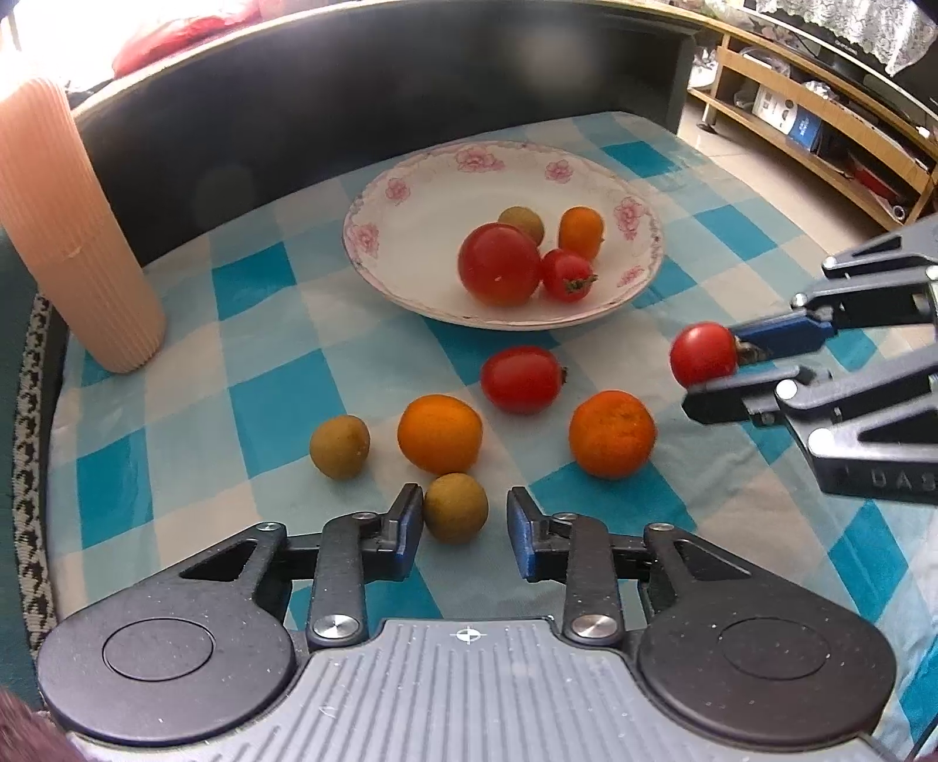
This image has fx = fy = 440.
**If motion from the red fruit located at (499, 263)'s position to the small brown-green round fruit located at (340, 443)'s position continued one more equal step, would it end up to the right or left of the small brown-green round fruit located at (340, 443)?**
left

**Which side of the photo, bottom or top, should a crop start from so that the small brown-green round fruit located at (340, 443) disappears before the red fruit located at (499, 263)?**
bottom

